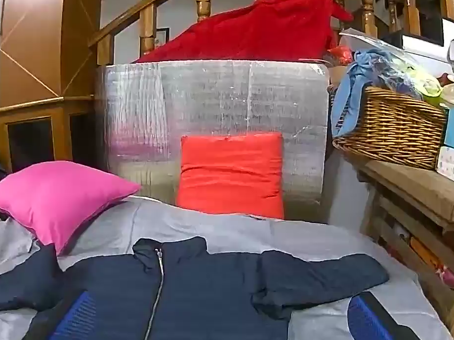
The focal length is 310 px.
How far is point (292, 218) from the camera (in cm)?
131.7
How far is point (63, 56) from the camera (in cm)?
102.5
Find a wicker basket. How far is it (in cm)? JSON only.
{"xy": [399, 129], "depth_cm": 75.3}
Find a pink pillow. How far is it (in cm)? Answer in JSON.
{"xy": [51, 198], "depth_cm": 76.0}
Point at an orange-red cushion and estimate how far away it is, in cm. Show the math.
Position in the image: (227, 173)
Opposite edges: (180, 175), (281, 175)
Apparent span = 281 - 180 = 101 px
Physical span ≈ 39.3 cm
Distance = focal length · physical span / apparent span = 310 · 39.3 / 101 = 120.6 cm
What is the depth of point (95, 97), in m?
1.250
